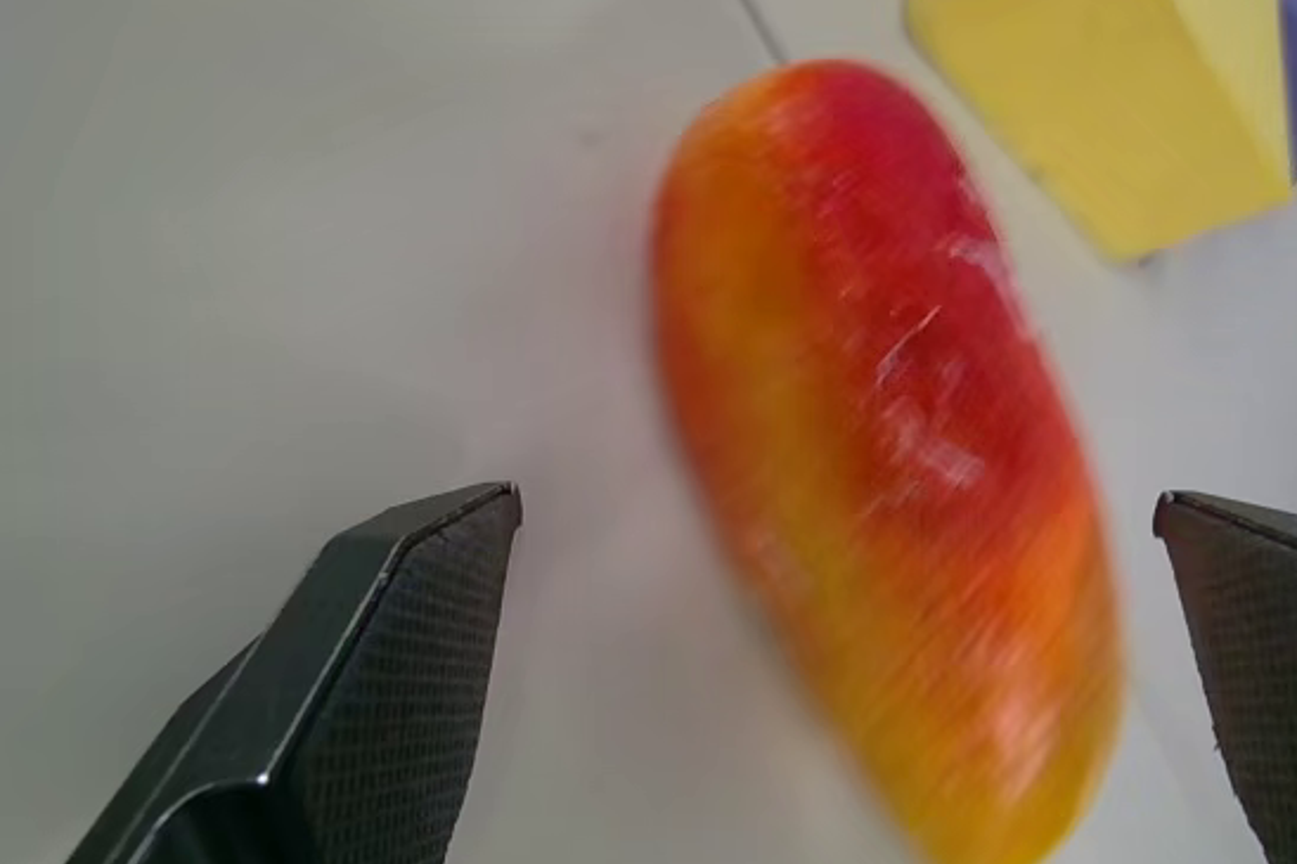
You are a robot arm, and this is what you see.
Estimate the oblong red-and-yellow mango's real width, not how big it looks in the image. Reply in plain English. Edge to edge, the oblong red-and-yellow mango spans 5.1 cm.
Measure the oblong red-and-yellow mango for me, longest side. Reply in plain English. The physical length of the oblong red-and-yellow mango comes to roughly 11.4 cm.
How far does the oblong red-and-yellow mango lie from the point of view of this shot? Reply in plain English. The camera sees the oblong red-and-yellow mango at a depth of 11.6 cm.
